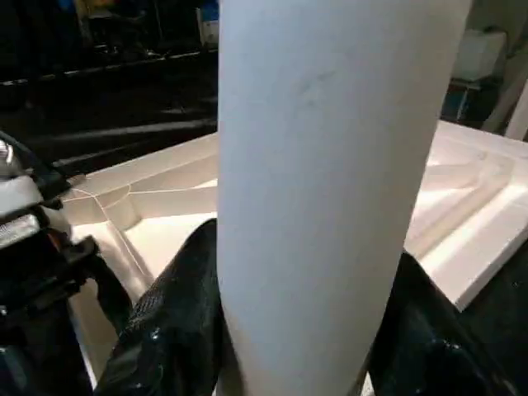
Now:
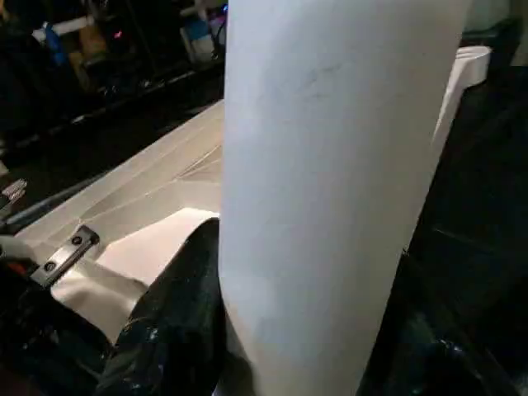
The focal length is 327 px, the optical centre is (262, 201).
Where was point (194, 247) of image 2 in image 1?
on the gripper
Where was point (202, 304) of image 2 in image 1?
on the gripper
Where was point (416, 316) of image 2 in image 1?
on the gripper
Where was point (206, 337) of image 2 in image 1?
on the gripper
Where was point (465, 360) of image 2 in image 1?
on the gripper
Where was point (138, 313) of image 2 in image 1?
on the gripper
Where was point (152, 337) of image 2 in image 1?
on the gripper
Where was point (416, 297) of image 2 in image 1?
on the gripper
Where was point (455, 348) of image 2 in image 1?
on the gripper
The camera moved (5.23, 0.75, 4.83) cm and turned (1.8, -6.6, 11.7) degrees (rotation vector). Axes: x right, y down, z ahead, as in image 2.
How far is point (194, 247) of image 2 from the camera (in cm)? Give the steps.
In image 1: it moves with the camera, so can't triangulate
Depth by eye ~ 7.8 cm
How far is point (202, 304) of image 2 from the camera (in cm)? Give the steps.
In image 1: it moves with the camera, so can't triangulate
Depth by eye ~ 6.5 cm
